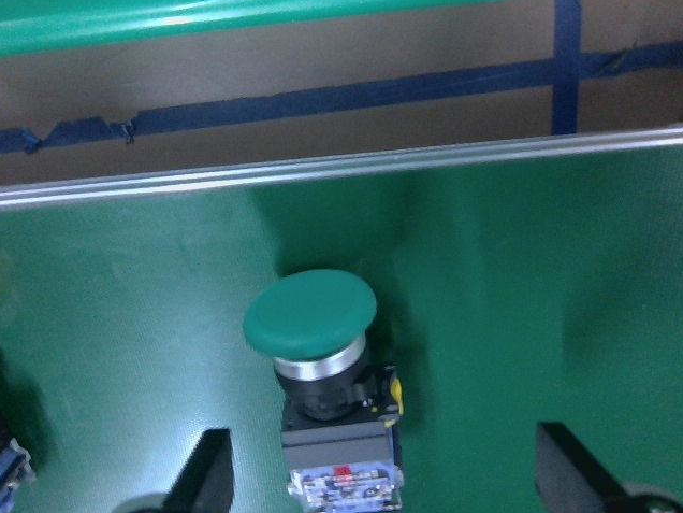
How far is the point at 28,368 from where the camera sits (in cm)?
17.9

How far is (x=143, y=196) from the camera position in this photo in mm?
151

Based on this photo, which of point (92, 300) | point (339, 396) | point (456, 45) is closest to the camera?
point (339, 396)

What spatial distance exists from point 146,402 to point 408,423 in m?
0.096

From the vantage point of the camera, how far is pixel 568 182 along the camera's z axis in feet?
0.466

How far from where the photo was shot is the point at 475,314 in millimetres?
161

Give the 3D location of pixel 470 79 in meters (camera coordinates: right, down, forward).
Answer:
(0.051, -0.070, 0.197)

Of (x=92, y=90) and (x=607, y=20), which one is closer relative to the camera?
(x=607, y=20)

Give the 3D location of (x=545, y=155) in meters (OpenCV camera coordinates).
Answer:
(0.057, -0.028, 0.140)

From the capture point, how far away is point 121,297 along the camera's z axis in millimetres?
166

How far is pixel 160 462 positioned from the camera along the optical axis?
7.63 inches

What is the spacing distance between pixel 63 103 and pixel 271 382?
0.146 meters

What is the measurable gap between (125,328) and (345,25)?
138mm

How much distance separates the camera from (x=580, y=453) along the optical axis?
4.88 inches

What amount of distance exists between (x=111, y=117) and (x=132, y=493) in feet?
0.507

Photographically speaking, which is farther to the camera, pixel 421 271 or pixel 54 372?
pixel 54 372

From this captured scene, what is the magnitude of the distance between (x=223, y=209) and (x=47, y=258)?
0.062 metres

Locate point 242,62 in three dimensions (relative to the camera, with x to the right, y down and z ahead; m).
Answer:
(-0.040, -0.077, 0.200)

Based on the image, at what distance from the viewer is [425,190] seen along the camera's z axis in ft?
0.478

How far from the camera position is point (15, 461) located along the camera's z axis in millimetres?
194

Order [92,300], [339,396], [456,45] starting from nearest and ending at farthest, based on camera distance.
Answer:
1. [339,396]
2. [92,300]
3. [456,45]

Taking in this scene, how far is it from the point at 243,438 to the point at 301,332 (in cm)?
7.1

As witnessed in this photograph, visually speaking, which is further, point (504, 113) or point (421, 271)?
point (504, 113)
